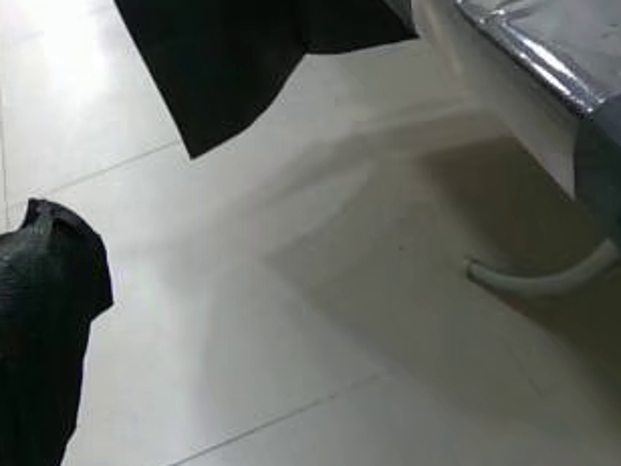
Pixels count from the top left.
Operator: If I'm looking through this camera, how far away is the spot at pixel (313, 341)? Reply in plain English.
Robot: From the lens, the spot at pixel (313, 341) is about 979 mm away.
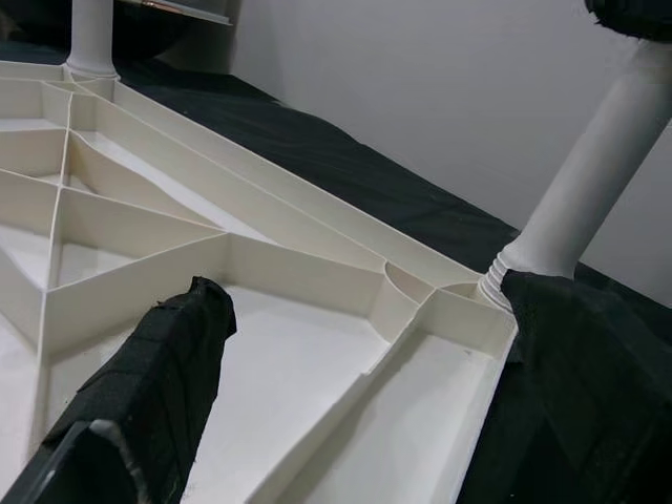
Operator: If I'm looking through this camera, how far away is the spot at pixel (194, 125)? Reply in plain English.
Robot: From the lens, the spot at pixel (194, 125) is about 404 mm away.
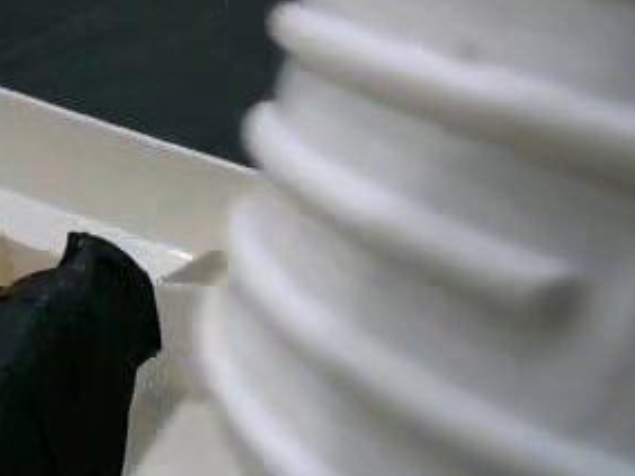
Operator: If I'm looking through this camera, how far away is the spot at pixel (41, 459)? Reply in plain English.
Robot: From the lens, the spot at pixel (41, 459) is about 77 mm away.
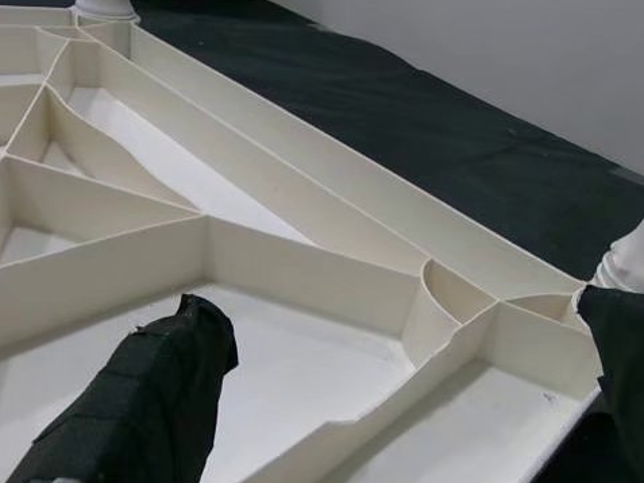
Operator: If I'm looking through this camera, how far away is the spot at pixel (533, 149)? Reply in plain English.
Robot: From the lens, the spot at pixel (533, 149) is about 526 mm away.
